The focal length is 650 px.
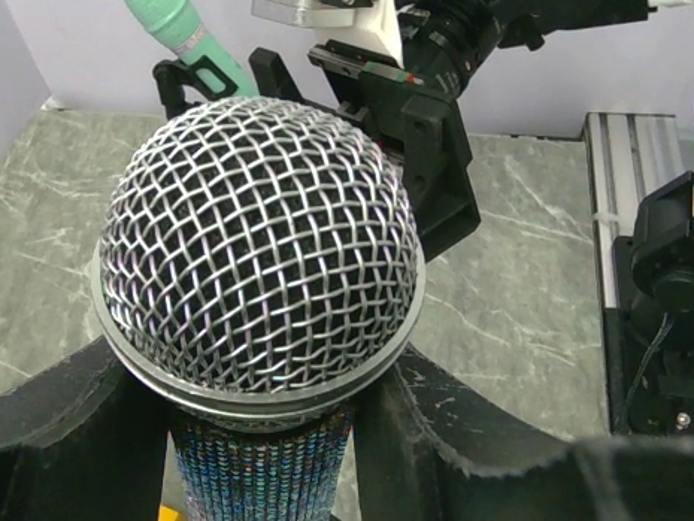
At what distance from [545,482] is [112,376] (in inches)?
2.78

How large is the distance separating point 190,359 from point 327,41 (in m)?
0.295

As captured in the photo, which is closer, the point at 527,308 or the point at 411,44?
the point at 411,44

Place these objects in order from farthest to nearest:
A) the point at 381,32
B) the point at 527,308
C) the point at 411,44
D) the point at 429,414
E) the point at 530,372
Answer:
1. the point at 527,308
2. the point at 530,372
3. the point at 411,44
4. the point at 381,32
5. the point at 429,414

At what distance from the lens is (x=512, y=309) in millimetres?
609

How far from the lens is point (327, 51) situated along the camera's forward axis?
358mm

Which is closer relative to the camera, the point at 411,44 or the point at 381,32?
the point at 381,32

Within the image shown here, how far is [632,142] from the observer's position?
73.4 cm

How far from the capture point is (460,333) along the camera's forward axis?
0.597 m

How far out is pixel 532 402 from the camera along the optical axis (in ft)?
1.812

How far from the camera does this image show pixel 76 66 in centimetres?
82.8

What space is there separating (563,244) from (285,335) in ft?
1.997

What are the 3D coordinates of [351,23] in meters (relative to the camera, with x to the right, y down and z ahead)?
(0.002, -0.119, 0.320)

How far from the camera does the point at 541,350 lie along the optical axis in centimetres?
58.2

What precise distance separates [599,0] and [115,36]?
0.630 metres

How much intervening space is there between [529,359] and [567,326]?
2.03 inches

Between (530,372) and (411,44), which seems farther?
(530,372)

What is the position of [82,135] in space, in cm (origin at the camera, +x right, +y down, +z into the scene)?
(-34.2, -16.2, 80.2)

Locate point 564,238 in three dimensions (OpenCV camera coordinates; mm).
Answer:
(215, -23, 657)

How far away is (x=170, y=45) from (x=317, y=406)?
50.8cm

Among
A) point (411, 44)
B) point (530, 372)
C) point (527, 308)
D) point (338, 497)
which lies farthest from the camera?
point (527, 308)

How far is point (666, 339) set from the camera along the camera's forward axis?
1.765 feet

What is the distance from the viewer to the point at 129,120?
32.15 inches
